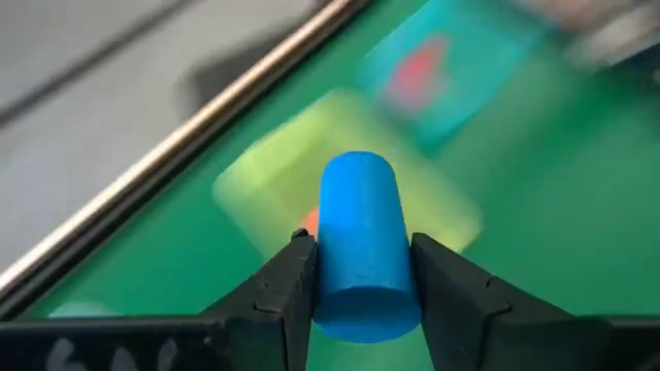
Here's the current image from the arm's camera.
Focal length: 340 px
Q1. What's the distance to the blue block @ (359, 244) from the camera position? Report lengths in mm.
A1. Estimated at 92 millimetres.

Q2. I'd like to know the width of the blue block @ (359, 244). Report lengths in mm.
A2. Somewhere near 26 millimetres.

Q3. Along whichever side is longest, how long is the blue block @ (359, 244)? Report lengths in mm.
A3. Looks like 64 millimetres.

